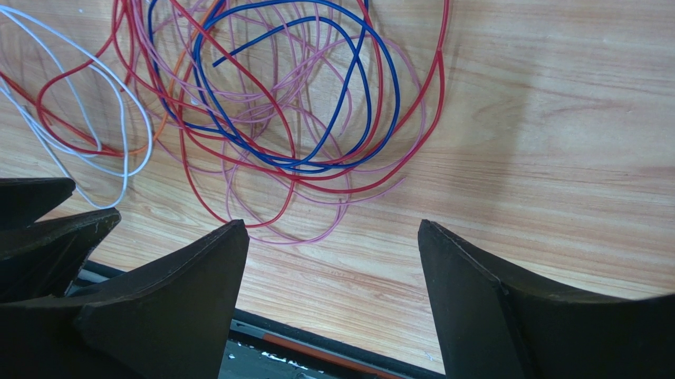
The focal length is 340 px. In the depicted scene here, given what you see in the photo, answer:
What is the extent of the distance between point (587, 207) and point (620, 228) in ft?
0.058

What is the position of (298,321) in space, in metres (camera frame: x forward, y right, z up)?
(0.251, -0.025, -0.099)

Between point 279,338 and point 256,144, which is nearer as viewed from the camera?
point 256,144

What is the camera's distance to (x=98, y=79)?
21.0 centimetres

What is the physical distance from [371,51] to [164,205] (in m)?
0.179

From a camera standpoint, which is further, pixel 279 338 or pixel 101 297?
pixel 279 338

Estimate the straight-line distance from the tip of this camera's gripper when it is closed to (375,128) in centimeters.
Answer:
5.1

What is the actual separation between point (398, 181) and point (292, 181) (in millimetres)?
61

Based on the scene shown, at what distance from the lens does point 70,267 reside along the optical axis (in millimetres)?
200

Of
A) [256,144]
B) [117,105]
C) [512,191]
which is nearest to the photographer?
[512,191]

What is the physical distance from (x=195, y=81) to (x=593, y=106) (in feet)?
0.630

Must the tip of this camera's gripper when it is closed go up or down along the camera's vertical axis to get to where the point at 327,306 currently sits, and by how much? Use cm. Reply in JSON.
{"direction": "down", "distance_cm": 6.4}

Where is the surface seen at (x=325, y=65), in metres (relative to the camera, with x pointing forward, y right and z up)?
(0.164, -0.004, 0.059)

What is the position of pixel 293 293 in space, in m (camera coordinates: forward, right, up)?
(0.240, -0.028, -0.075)

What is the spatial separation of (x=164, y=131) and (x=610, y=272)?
258 mm

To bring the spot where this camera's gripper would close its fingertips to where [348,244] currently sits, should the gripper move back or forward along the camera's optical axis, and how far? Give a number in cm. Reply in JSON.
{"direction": "forward", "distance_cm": 5.6}

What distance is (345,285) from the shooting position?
0.221 m

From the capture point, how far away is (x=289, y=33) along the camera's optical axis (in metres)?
0.162

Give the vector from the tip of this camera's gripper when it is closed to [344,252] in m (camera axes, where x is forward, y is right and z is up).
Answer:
(0.060, 0.008, -0.023)

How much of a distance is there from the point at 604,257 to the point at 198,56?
0.228 metres

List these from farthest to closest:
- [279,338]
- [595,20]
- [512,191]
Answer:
[279,338]
[512,191]
[595,20]

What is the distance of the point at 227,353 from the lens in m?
0.294

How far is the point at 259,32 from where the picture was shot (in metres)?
0.166

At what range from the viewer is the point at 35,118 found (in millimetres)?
243

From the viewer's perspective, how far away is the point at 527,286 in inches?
2.95

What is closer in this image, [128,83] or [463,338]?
[463,338]

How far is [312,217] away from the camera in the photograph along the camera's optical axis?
20.5 cm
